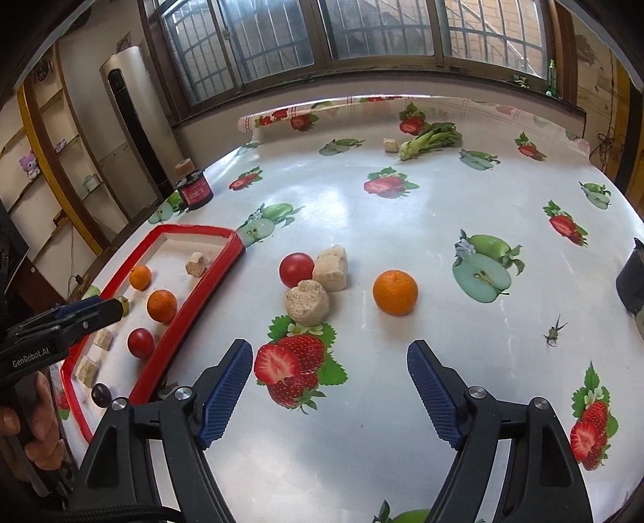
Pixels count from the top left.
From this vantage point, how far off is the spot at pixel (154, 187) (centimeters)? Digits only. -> 157.3
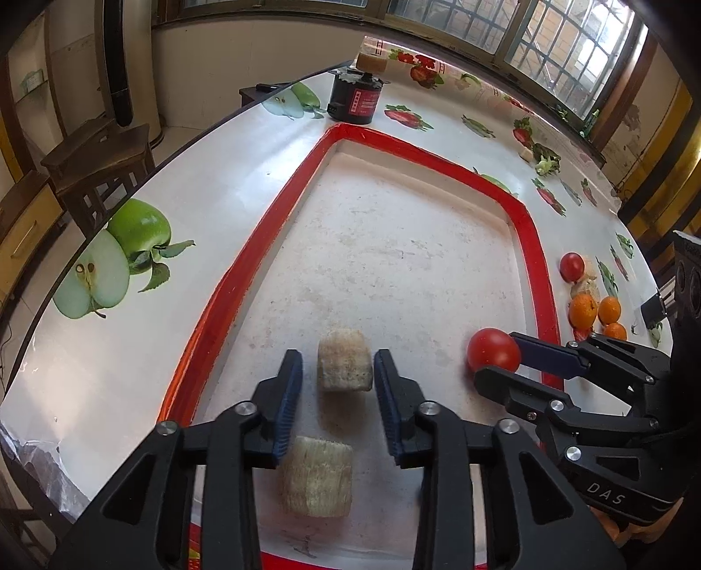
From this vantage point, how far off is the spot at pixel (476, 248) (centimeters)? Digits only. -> 20.4
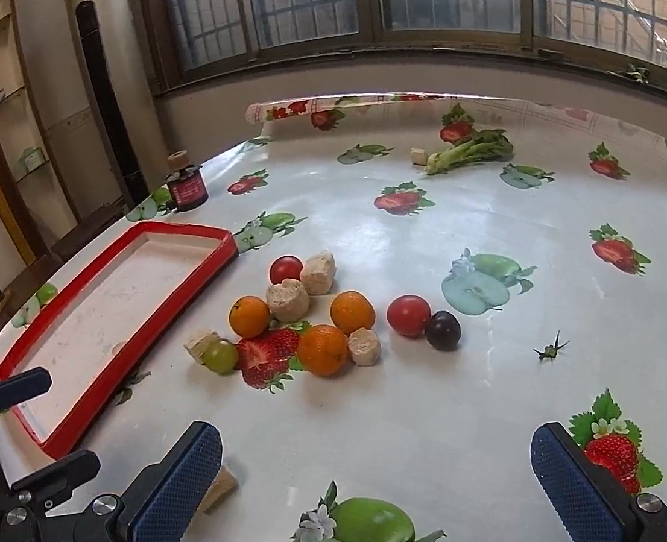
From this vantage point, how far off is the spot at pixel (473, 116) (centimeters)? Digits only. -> 58.6
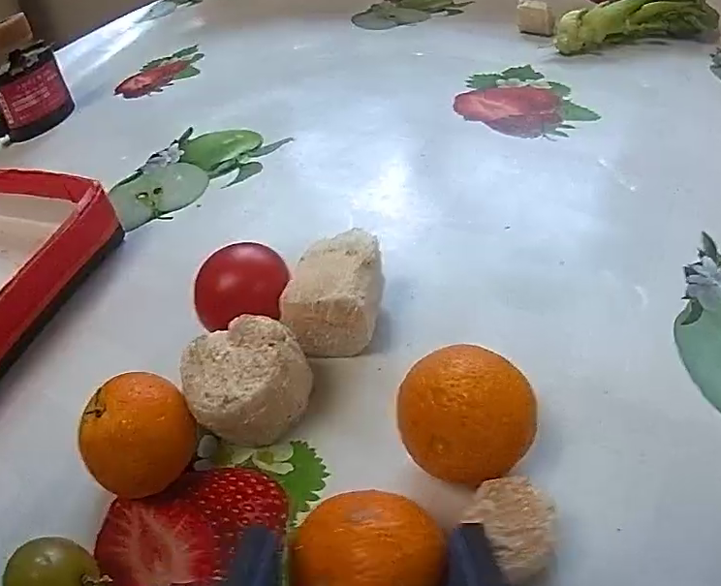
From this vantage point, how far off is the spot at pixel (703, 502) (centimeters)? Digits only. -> 13.5
